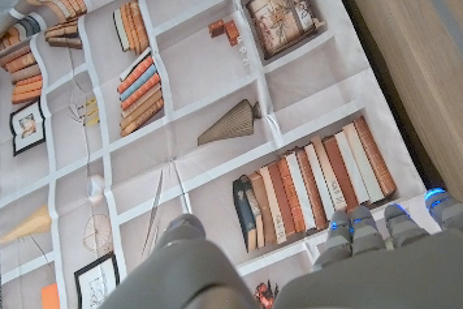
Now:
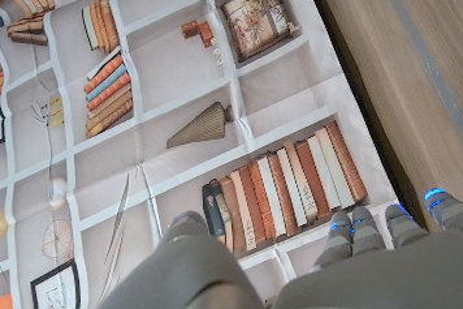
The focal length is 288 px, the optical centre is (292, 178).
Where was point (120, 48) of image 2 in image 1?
[150, 49]
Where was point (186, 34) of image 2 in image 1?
[213, 33]
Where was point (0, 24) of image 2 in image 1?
[37, 29]
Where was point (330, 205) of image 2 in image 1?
[359, 199]
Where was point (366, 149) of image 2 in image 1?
[394, 143]
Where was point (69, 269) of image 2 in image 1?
[109, 261]
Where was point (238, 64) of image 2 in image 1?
[264, 61]
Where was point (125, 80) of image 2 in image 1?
[155, 80]
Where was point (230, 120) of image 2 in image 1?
[258, 117]
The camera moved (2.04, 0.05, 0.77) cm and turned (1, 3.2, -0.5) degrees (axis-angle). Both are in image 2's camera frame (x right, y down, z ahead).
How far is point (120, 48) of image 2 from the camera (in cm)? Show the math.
Match in image 1: (150, 49)
Lens distortion: small, but non-square pixels can throw off triangulation
Estimated depth ≈ 60.8 cm
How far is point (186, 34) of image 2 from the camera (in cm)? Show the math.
Match in image 1: (213, 33)
Lens distortion: small, but non-square pixels can throw off triangulation
Estimated depth ≈ 59.0 cm
